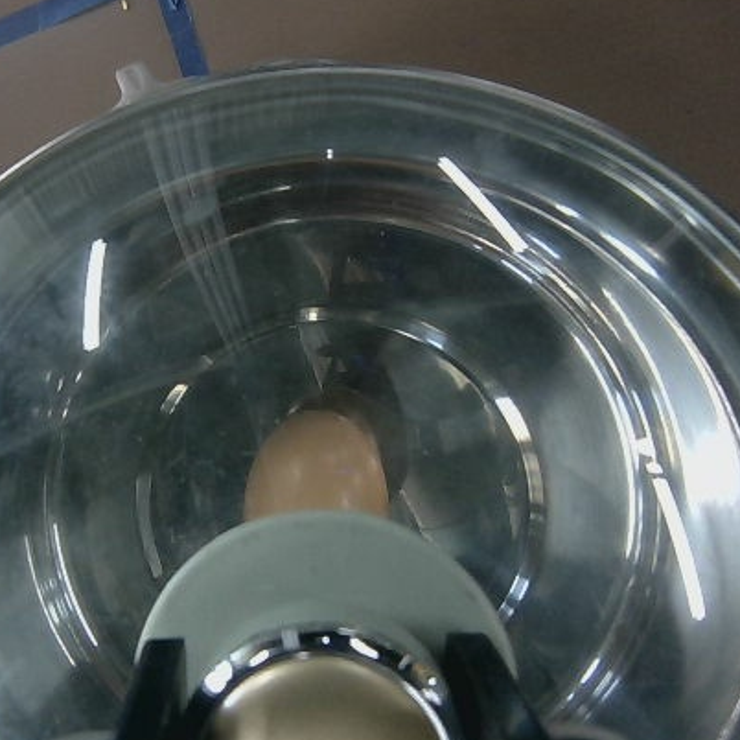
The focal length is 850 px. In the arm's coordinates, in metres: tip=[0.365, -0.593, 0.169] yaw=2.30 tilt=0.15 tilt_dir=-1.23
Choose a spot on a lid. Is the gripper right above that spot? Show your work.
Lid: at (595, 370)
Going straight down, the gripper lands at: (313, 684)
Offset right in the image ~ 0.075 m
Offset up in the image ~ 0.054 m
Image right, in the arm's axes = (cos(yaw), sin(yaw)) = (cos(2.30), sin(2.30)) = (-0.666, 0.746)
Image up, in the arm's axes = (-sin(yaw), cos(yaw)) = (-0.746, -0.666)
Move = offset right * image right + offset up * image up = 0.075 * (-0.666, 0.746) + 0.054 * (-0.746, -0.666) = (-0.090, 0.020) m
Goal = tip + move = (0.365, -0.593) + (-0.090, 0.020) = (0.275, -0.573) m
Distance to move = sqrt((-0.090)**2 + 0.020**2) = 0.092 m
Lined up (within 0.02 m)? 0.092 >= 0.02, so no
